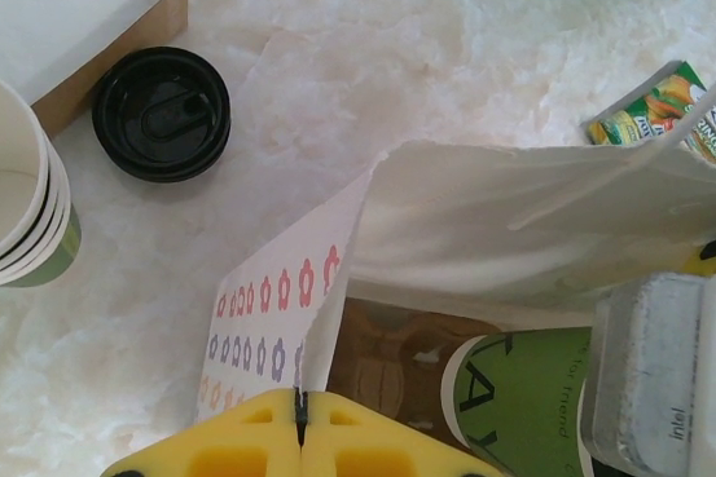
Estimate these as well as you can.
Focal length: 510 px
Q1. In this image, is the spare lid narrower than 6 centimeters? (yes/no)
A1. no

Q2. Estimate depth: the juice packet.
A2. 45.1 centimeters

